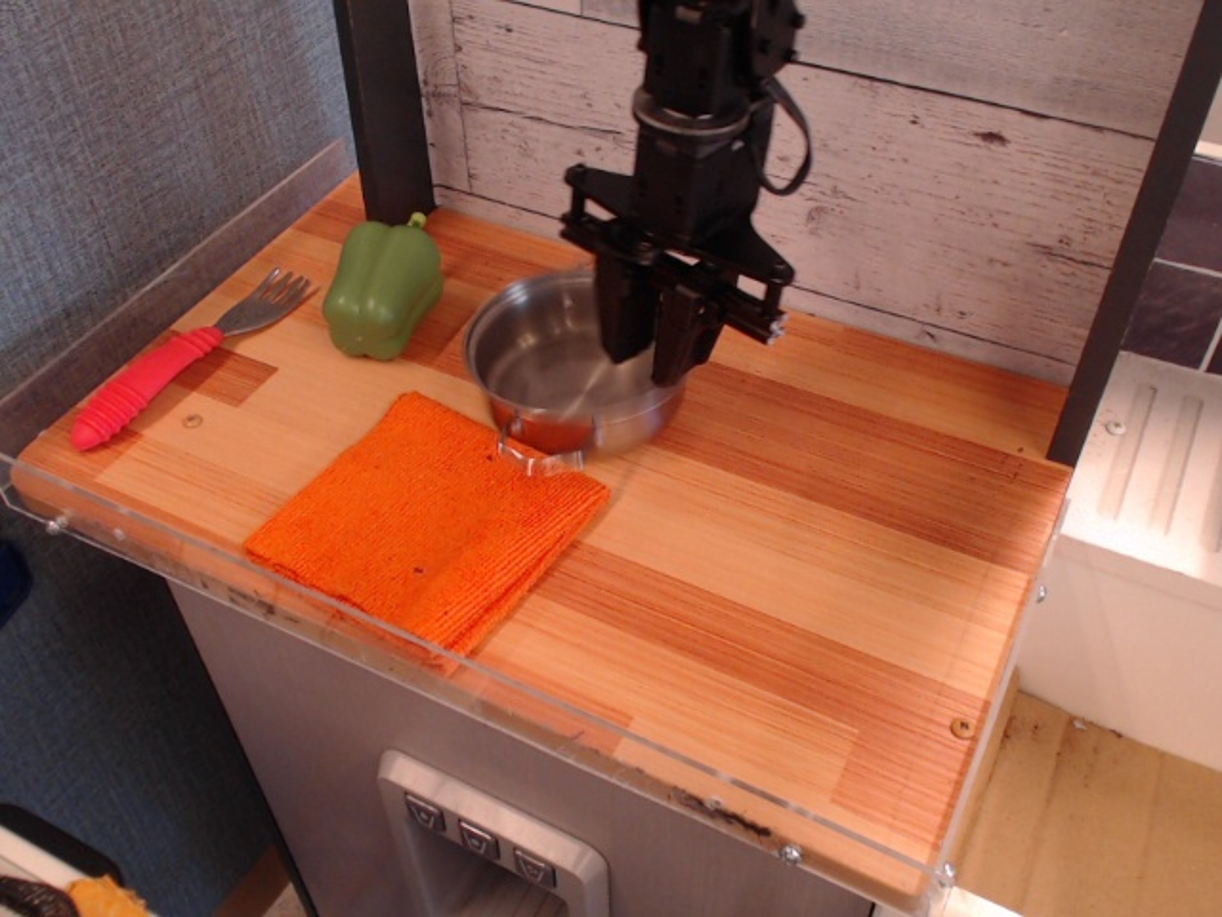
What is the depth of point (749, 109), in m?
0.400
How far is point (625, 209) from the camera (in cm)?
42.8
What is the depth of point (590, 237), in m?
0.453
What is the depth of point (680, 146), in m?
0.393
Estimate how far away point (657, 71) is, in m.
0.383
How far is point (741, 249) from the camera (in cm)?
41.4
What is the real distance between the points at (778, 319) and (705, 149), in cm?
6.7
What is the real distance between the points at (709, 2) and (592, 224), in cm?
10.3
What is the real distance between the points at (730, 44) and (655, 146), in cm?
4.6
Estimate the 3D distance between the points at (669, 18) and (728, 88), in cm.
3.0
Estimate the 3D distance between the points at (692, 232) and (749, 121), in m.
0.043
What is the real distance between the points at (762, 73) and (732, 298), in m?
0.080
